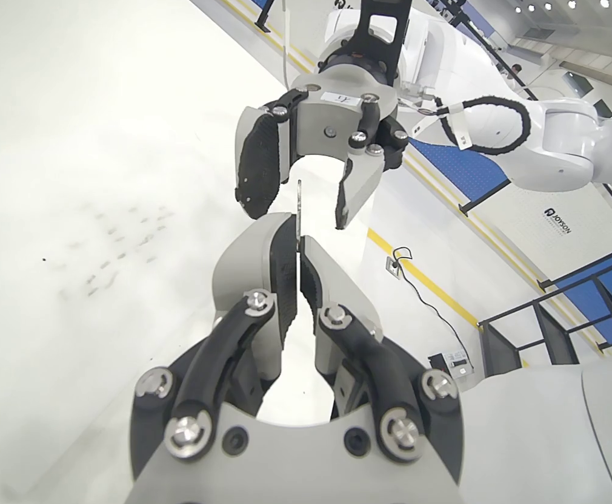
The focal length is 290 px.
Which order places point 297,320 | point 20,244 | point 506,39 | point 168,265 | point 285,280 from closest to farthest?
point 285,280
point 20,244
point 168,265
point 297,320
point 506,39

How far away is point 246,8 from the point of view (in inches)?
97.40

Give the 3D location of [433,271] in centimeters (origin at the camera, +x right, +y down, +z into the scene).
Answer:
(94.1, 14.3, 214.4)

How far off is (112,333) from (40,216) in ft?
0.351

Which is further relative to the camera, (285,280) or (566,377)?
(566,377)

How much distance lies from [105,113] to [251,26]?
2.856 metres

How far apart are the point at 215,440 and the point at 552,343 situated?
205.4 centimetres

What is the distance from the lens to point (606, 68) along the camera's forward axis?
3.721 m

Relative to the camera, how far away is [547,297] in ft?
5.785

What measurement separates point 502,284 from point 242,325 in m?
3.437

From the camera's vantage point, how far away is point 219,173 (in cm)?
35.6

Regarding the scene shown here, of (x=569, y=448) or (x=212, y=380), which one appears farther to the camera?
(x=569, y=448)

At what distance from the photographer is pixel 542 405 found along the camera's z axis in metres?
0.317

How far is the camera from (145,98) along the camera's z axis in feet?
1.105

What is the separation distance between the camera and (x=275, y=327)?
9.2 cm

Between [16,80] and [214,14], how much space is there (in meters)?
2.589

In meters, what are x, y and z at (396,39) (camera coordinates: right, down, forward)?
(0.065, -0.152, 0.198)

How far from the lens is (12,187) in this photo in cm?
20.4

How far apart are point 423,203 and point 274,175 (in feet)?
9.114

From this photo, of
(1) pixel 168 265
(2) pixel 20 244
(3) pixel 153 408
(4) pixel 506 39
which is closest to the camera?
(3) pixel 153 408

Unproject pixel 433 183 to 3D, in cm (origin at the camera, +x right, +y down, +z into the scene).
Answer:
(133.4, -72.1, 300.1)

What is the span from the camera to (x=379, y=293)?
1644 mm
